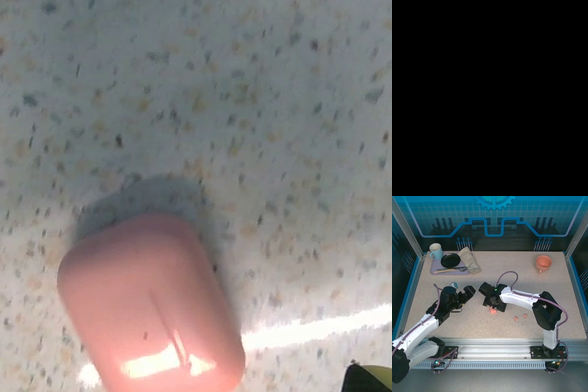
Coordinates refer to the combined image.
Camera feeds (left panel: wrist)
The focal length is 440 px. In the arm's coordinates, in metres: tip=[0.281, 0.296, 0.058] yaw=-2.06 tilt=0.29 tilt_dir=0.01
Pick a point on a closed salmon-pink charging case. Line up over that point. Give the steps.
Closed salmon-pink charging case: pixel (151, 312)
Spot straight below the gripper: (179, 330)
Offset right in the picture ≈ -0.007 m
Offset up in the picture ≈ 0.005 m
Picture right, in the arm's axes = (cos(yaw), sin(yaw)) = (cos(-2.06), sin(-2.06)) = (-0.470, -0.883)
Picture up, in the arm's axes = (-sin(yaw), cos(yaw)) = (0.883, -0.470)
Move = offset right * picture right + offset up * picture up = -0.007 * (-0.470, -0.883) + 0.005 * (0.883, -0.470) = (0.008, 0.004) m
Target = tip + move = (0.281, 0.296) + (0.008, 0.004) = (0.289, 0.300) m
Length of the move = sqrt(0.008^2 + 0.004^2) = 0.009 m
Already lined up (within 0.02 m)? 0.009 < 0.02, so yes
